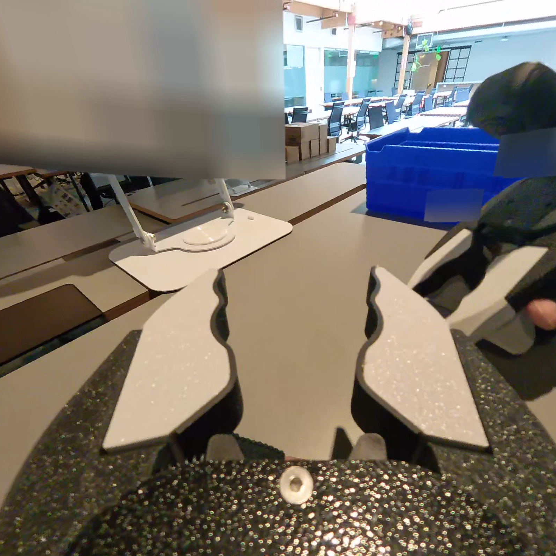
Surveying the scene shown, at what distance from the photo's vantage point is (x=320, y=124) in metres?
2.825

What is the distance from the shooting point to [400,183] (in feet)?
1.394

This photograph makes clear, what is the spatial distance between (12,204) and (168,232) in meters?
3.079

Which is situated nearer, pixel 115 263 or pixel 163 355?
pixel 163 355

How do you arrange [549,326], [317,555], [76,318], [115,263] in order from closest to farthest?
[317,555] → [549,326] → [76,318] → [115,263]

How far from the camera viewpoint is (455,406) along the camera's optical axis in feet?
0.208

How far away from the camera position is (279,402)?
19.4 centimetres

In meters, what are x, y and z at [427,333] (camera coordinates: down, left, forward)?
(0.018, -0.048, 0.086)

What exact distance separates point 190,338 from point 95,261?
382 millimetres

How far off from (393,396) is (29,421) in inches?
9.87

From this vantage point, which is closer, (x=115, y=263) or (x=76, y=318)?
(x=76, y=318)

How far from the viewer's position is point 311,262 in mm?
352

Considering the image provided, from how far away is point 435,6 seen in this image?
509.7 centimetres

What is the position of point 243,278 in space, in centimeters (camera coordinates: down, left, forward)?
(0.3, 3.8, 33.3)

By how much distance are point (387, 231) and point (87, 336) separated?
1.263 feet

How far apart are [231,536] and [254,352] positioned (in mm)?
195

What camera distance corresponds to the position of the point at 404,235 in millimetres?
395

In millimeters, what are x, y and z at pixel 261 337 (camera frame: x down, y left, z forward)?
(54, 14, 250)

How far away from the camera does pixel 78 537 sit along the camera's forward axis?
0.151 feet

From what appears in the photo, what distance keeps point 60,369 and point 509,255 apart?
0.349 metres

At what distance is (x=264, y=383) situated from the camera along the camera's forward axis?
208 mm

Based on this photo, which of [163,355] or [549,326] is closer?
[163,355]

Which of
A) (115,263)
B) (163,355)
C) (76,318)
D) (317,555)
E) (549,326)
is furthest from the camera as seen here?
(115,263)
